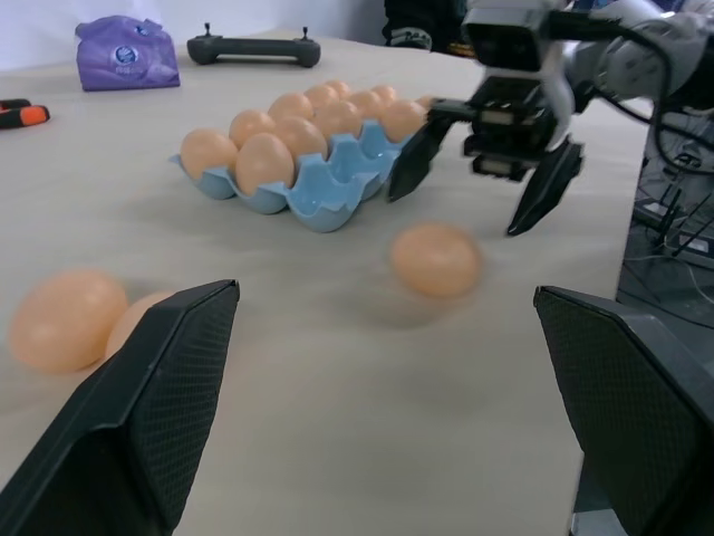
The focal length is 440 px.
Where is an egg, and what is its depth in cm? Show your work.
Position in the image: (263, 162)
Opposite edges: (235, 168), (291, 157)
Size in pixels = √((291 − 235)² + (168 − 157)²) = 57 px
Real size ≈ 3.7 cm
Distance from the camera = focal length × real size / size in pixels = 440 × 3.7 / 57 = 28.6 cm
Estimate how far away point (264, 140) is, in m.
0.286
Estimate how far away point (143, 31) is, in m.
0.549
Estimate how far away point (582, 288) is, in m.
0.253
